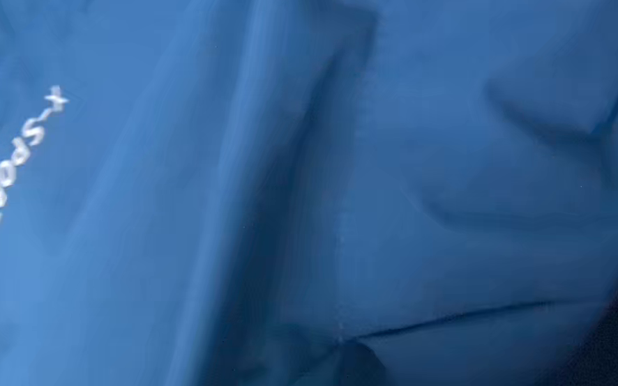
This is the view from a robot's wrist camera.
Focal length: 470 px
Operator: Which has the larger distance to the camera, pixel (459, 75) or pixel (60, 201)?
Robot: pixel (60, 201)
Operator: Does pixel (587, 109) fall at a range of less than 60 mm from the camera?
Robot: no
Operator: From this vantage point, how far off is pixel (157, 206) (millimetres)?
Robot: 110 mm
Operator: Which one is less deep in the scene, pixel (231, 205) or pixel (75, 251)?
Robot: pixel (231, 205)
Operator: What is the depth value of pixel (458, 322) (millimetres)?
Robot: 93 mm
